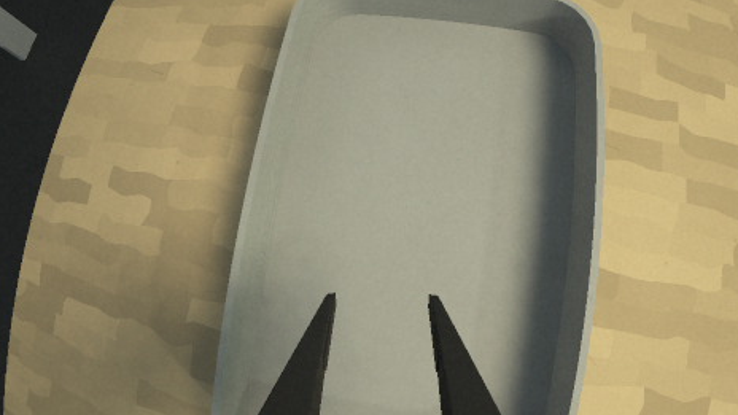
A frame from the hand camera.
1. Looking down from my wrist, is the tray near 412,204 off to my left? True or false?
False.
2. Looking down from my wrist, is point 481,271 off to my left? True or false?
False.
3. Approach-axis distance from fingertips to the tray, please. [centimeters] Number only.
10.1
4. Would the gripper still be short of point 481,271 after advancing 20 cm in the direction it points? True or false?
False.
